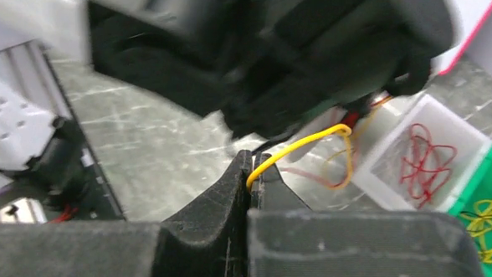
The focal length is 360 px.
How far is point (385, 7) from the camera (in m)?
0.14
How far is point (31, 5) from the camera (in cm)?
16.9
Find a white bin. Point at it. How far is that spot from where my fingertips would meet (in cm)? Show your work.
Where the fingertips would meet: at (256, 160), depth ≈ 14.9 cm
White bin: at (387, 172), depth ≈ 56.5 cm
Ahead = object depth - fingertip depth = 56.5 - 14.9 = 41.6 cm
Right of the fingertips ≈ 18.9 cm
Down from the fingertips ≈ 7.2 cm
Distance = sqrt(ahead^2 + right^2 + down^2) = sqrt(41.6^2 + 18.9^2 + 7.2^2) = 46.3 cm
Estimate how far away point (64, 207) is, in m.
0.48
